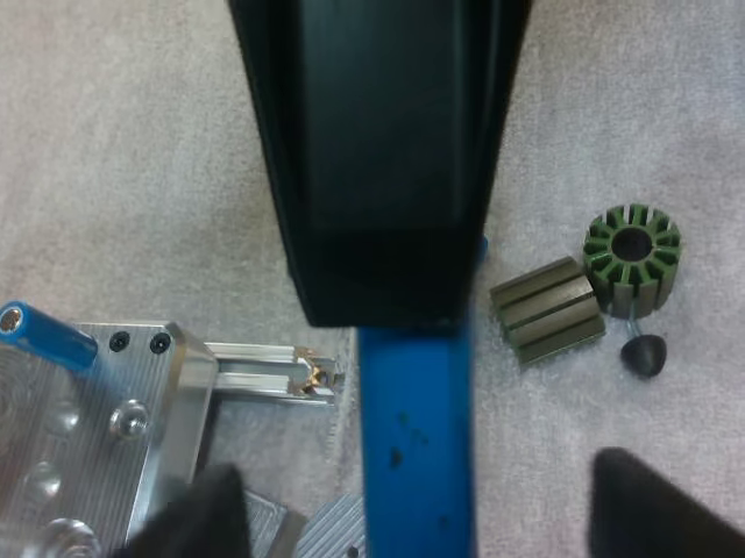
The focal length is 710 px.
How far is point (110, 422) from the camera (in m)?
0.323
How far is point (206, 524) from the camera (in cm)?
8.9
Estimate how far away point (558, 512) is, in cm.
31.4
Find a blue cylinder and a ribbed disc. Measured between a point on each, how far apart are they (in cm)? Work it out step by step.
Blue cylinder: at (35, 331), depth ≈ 30.4 cm
Ribbed disc: at (632, 249), depth ≈ 31.5 cm
Offset in the image plane ≈ 26.0 cm
Depth offset = 31.5 - 30.4 = 1.1 cm
Distance = √(offset in the image plane² + depth offset²) = √(26.0² + 1.1²) = 26.0 cm
